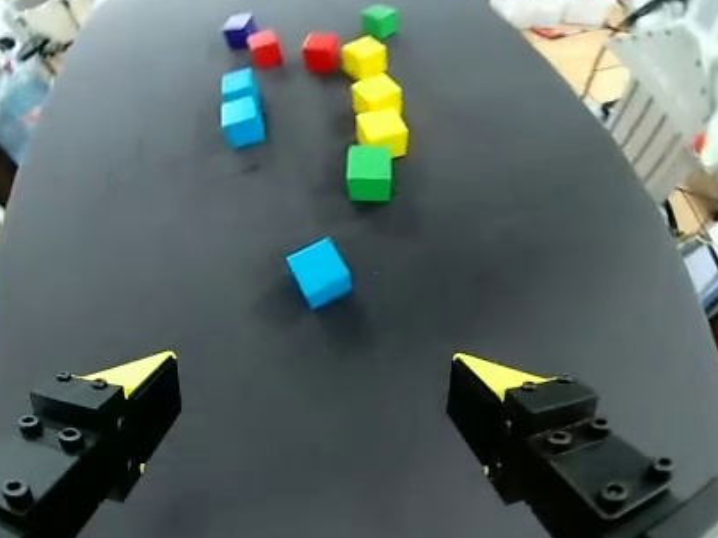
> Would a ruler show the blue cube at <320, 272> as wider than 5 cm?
No
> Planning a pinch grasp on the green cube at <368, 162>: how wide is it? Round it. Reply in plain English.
Somewhere near 3 cm.
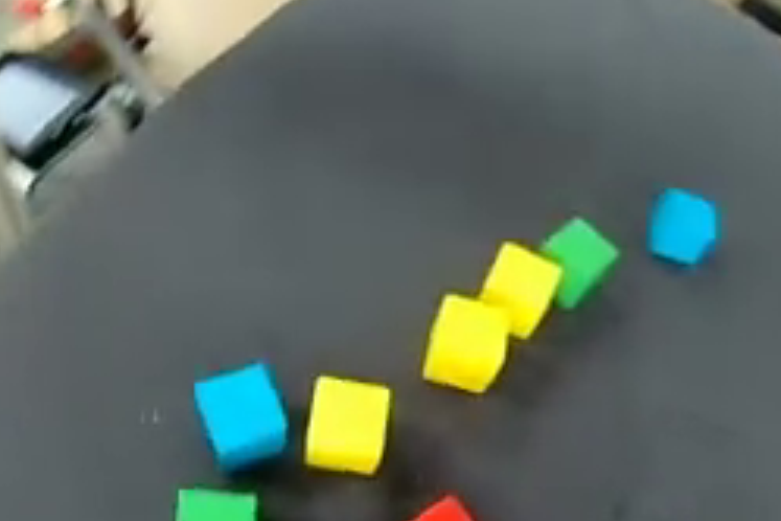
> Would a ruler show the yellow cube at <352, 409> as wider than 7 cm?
No
